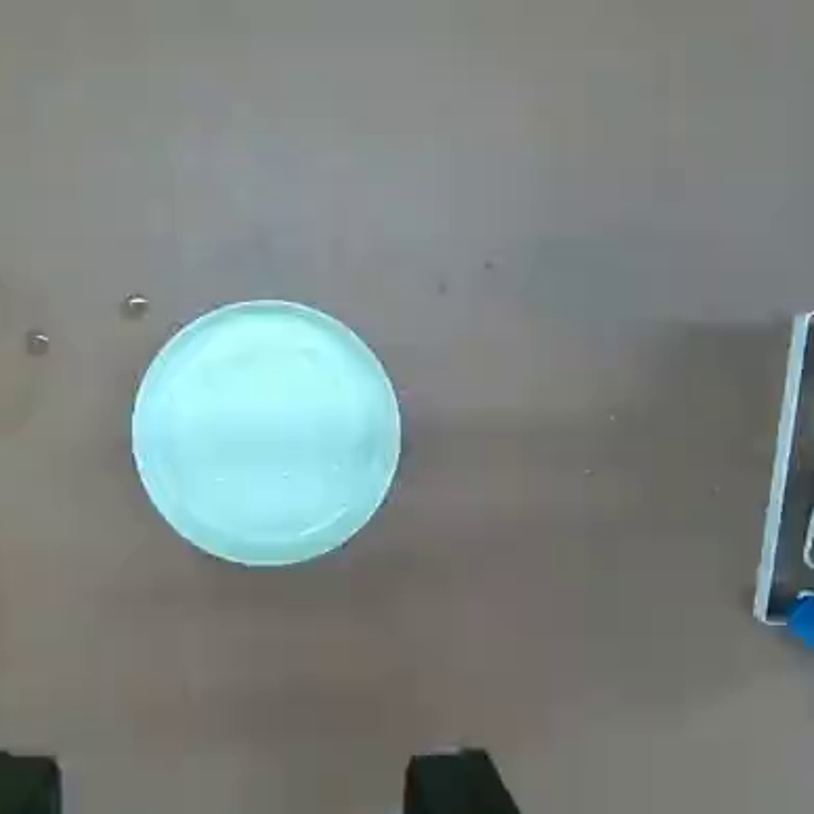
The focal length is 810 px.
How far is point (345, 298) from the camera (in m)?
0.552
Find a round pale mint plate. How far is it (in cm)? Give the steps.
Position in the image: (267, 410)
Opposite edges: (133, 433), (399, 433)
Span in pixels = 399 - 133 = 266 px
Actual span ≈ 18.3 cm
Distance from the camera = focal length * actual span / span in pixels = 810 * 18.3 / 266 = 55.7 cm
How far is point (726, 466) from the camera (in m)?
0.578
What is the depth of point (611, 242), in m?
0.541
